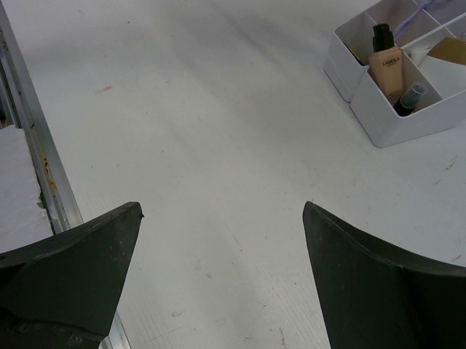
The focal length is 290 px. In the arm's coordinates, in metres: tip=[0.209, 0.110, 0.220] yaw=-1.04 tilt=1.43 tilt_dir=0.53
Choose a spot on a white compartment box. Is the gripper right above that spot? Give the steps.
White compartment box: pixel (439, 113)
Spot straight below the gripper: (226, 286)
Offset right in the picture: about 0.272 m
Offset up in the picture: about 0.201 m
Picture right, in the arm's axes = (cos(yaw), sin(yaw)) = (cos(-1.04), sin(-1.04)) = (0.506, -0.862)
Picture up, in the arm's axes = (-sin(yaw), cos(yaw)) = (0.862, 0.506)
Move = offset right * picture right + offset up * picture up = 0.272 * (0.506, -0.862) + 0.201 * (0.862, 0.506) = (0.311, -0.133) m
Target = tip + move = (0.209, 0.110) + (0.311, -0.133) = (0.520, -0.023) m
Length of the move = sqrt(0.311^2 + (-0.133)^2) = 0.338 m
Lined up (within 0.02 m)? 0.338 >= 0.02, so no
